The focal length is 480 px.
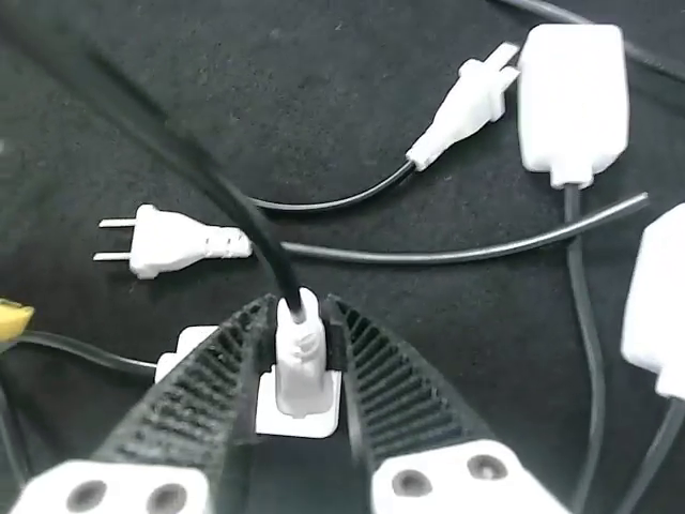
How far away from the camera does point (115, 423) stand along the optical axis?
6.18 inches

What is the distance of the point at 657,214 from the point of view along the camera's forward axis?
0.536ft

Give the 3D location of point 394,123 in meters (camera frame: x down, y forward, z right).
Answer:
(-0.047, 0.184, 0.022)

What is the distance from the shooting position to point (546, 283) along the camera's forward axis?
15.9cm

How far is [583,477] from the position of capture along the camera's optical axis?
136 millimetres

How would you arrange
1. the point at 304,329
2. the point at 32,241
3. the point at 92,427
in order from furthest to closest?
the point at 32,241 > the point at 92,427 > the point at 304,329

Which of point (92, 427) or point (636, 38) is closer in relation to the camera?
point (92, 427)

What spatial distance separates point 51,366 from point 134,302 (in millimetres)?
34

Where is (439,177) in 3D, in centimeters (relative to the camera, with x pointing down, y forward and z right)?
(-2.6, 17.5, 3.7)

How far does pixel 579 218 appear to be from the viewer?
15.5 centimetres

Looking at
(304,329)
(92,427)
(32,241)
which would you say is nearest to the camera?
(304,329)

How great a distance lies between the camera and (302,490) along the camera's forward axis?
146mm

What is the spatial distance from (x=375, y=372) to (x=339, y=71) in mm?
134

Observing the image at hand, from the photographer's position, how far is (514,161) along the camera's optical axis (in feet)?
0.572

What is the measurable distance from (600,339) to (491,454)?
9.2 cm

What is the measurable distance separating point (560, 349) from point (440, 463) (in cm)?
9.1

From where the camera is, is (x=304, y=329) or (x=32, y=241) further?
(x=32, y=241)

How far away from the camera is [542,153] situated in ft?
0.540

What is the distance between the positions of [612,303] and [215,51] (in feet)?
0.579

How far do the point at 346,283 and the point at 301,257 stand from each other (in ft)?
0.060

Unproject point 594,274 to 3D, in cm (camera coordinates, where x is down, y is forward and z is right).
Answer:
(0.8, 15.9, 8.4)

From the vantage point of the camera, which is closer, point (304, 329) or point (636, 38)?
point (304, 329)

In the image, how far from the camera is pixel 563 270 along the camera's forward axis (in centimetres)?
16.0
